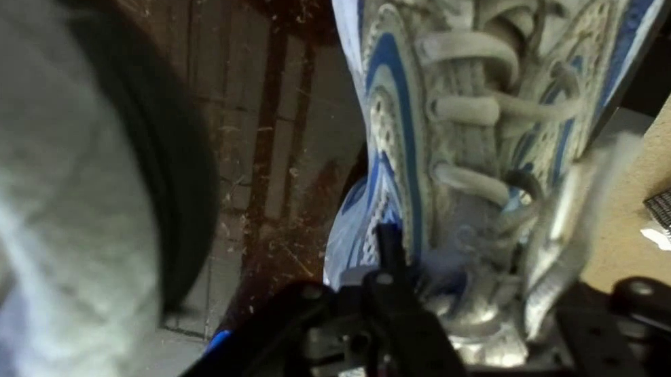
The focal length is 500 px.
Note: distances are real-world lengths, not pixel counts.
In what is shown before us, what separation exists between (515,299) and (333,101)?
5.44 inches

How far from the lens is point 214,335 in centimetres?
31.5

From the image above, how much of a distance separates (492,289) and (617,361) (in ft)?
0.16

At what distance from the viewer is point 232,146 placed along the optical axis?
0.26 meters

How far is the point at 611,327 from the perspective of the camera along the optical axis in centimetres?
9.6

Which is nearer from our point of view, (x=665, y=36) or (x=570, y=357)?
(x=570, y=357)

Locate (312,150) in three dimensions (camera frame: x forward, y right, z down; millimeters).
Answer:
(251, -11, -19)

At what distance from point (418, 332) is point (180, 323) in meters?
0.25

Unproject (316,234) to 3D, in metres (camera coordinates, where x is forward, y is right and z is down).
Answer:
(0.271, -0.010, 0.025)

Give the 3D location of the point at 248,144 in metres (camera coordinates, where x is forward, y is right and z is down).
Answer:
(0.255, -0.044, -0.023)

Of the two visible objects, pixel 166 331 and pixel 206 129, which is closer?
pixel 206 129

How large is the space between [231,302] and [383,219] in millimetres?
168

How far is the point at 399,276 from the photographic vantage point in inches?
5.00

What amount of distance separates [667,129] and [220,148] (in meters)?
1.10

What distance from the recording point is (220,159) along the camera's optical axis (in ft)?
0.85

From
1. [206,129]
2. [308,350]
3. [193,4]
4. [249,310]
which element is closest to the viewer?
[308,350]

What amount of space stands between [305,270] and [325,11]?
14.0cm

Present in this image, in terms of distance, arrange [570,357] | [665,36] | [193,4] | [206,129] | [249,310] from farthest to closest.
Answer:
[665,36]
[249,310]
[206,129]
[193,4]
[570,357]

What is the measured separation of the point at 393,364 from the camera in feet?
0.30

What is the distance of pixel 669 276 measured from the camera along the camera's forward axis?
3.942ft

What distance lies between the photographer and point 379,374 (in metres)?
0.11

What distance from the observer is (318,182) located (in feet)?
0.85

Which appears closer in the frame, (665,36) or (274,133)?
(274,133)
